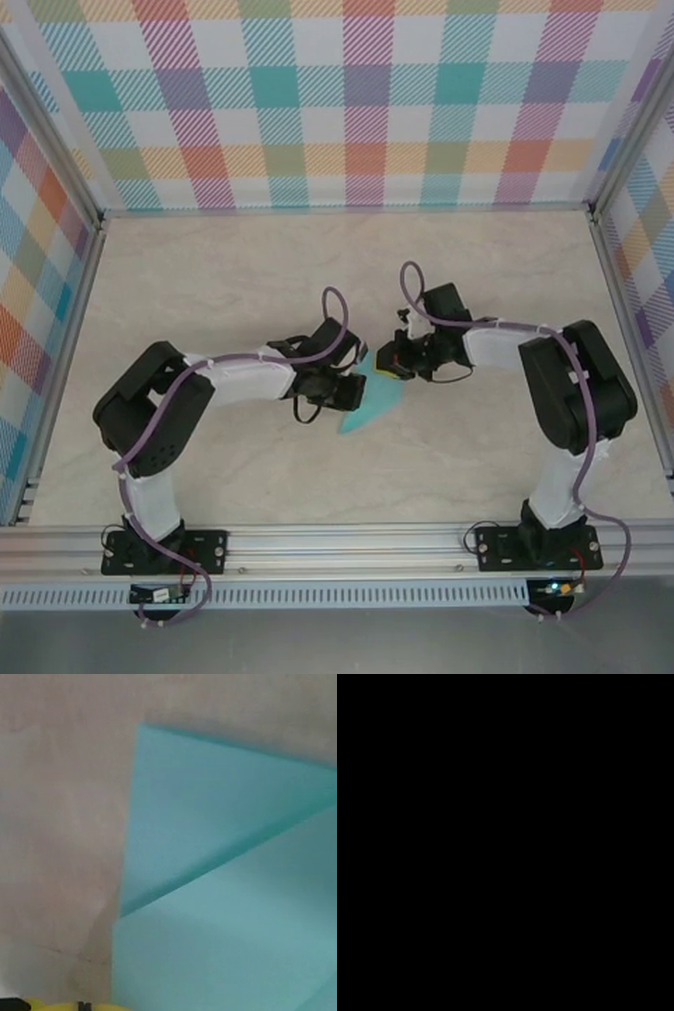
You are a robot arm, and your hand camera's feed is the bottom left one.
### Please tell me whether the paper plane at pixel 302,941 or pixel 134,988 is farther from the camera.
Pixel 134,988.

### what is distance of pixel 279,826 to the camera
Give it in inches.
4.8 in.

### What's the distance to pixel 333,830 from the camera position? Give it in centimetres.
11.5 cm.

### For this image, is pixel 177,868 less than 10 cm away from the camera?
No.

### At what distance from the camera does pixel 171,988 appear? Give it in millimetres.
155 mm.

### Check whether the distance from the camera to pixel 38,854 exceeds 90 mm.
Yes.

